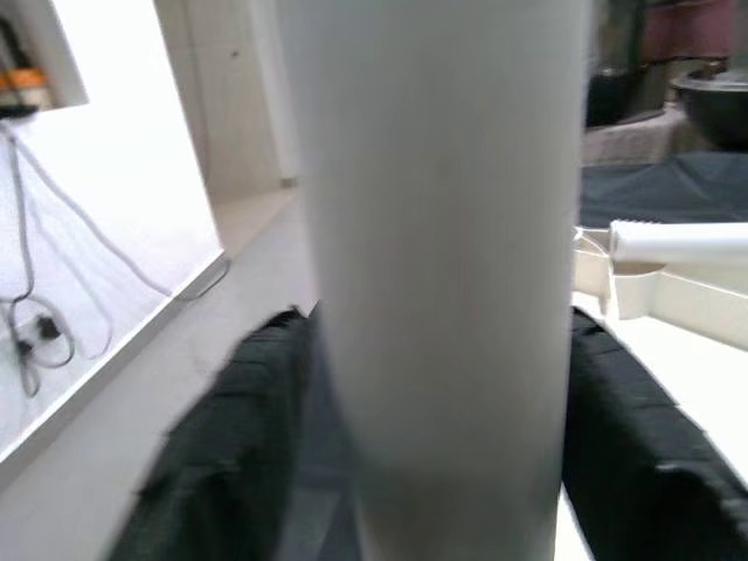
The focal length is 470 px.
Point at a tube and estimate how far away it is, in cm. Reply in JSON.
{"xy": [437, 268], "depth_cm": 6.0}
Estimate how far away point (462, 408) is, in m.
0.065
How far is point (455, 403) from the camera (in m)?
0.065
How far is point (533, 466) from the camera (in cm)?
7.1
